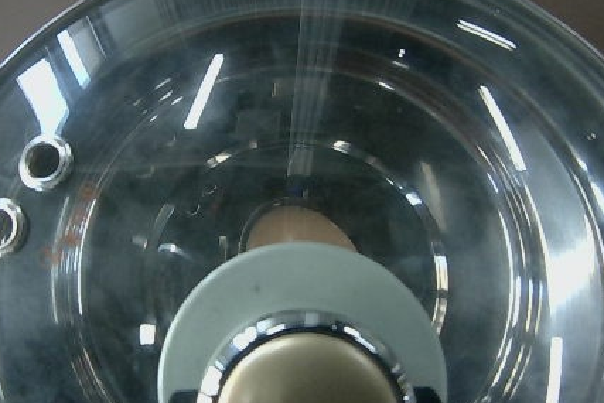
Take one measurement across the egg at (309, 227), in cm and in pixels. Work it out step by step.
Real size: about 3.7 cm
Endpoints: (252, 227), (340, 228)
Size in pixels = sqrt((340 - 252)^2 + (228 - 227)^2) = 88 px
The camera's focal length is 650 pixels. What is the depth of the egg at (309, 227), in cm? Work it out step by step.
Distance = focal length * real size / size in pixels = 650 * 3.7 / 88 = 27.3 cm
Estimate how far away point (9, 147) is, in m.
0.204
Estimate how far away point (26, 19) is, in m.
0.328
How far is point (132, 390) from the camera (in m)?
0.261
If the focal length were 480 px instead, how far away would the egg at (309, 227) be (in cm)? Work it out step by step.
Distance = focal length * real size / size in pixels = 480 * 3.7 / 88 = 20.2 cm
